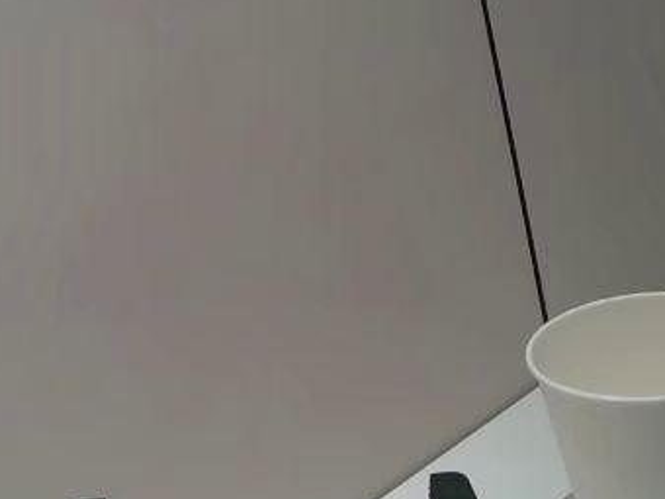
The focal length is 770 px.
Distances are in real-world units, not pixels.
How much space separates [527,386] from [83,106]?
341 millimetres

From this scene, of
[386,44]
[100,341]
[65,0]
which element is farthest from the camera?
[386,44]

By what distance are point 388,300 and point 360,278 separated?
24mm

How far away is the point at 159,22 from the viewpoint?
1.106 feet

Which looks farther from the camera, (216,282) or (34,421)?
(216,282)

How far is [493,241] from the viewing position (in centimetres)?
48.4

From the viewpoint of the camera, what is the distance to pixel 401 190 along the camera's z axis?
43.4cm

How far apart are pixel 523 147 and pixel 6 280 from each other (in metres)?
0.32

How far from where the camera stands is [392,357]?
1.463 ft

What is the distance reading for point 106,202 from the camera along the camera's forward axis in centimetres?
33.2

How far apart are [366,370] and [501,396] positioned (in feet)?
0.38

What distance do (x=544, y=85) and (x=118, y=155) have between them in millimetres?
281

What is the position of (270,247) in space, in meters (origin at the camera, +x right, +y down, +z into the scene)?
(-0.031, -0.001, 0.387)

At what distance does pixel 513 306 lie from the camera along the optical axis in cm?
50.1

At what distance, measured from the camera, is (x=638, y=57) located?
0.54 metres

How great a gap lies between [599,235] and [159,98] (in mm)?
332

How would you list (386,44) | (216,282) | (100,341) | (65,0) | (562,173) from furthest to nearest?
(562,173) → (386,44) → (216,282) → (100,341) → (65,0)

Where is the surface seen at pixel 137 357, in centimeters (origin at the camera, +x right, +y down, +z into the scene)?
(-9.0, 5.0, 35.0)

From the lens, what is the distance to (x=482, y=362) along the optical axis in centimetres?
49.0

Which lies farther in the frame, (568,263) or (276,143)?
(568,263)

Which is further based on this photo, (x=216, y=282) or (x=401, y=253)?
(x=401, y=253)

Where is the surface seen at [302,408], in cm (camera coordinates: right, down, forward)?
(-1.7, 8.4, 41.1)

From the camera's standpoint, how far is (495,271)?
48.7 cm
